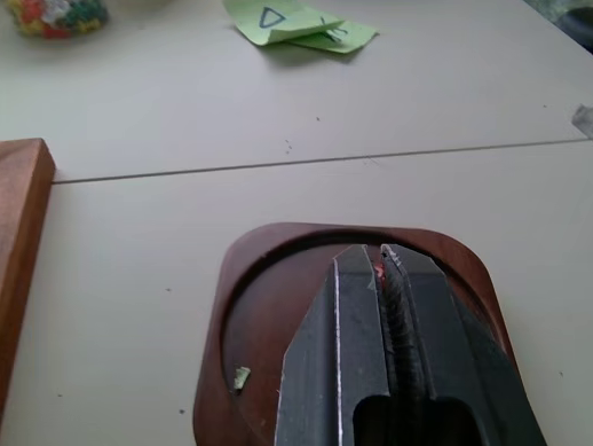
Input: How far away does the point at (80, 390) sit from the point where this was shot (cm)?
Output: 14.0
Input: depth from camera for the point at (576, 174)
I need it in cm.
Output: 22.7
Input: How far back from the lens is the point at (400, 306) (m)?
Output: 0.071
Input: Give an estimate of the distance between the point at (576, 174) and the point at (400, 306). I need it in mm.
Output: 205
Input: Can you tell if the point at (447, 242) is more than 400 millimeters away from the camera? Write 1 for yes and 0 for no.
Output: 0
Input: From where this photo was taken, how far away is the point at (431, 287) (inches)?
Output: 2.9
